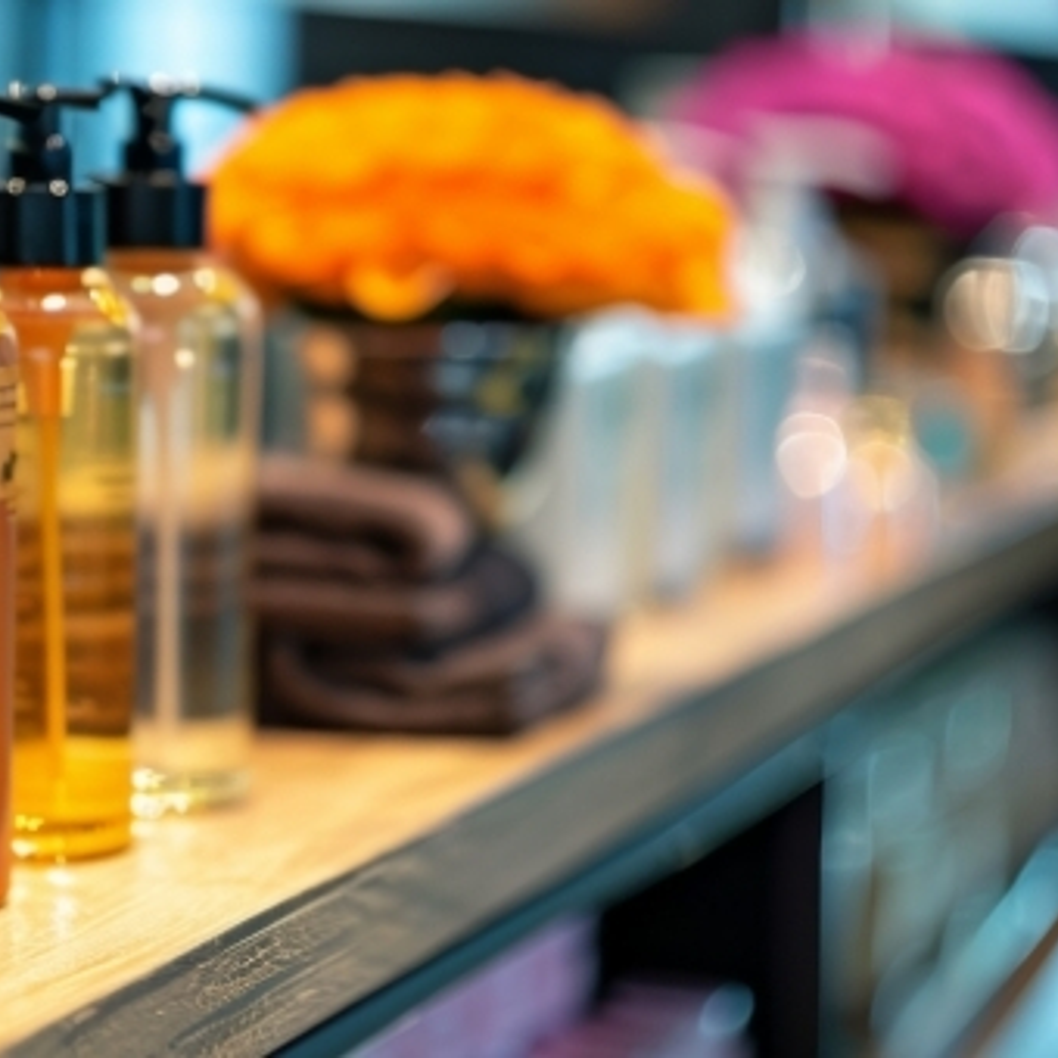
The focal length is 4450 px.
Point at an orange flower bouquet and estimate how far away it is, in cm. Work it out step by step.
Location: (468, 200)
Opposite edges: (213, 182), (729, 225)
Span in the image = sqrt((729 - 213)^2 + (225 - 182)^2) = 518 px
Real span ≈ 17.4 cm
Distance = focal length * real span / span in the image = 4450 * 17.4 / 518 = 149.5 cm
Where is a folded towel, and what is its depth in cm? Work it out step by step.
Location: (437, 683)
Opposite edges: (259, 692), (599, 667)
Span in the image = sqrt((599 - 259)^2 + (692 - 667)^2) = 341 px
Real span ≈ 11.0 cm
Distance = focal length * real span / span in the image = 4450 * 11.0 / 341 = 143.5 cm
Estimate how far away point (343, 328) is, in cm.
154.7
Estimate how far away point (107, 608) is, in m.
1.171
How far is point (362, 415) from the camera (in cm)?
154.7
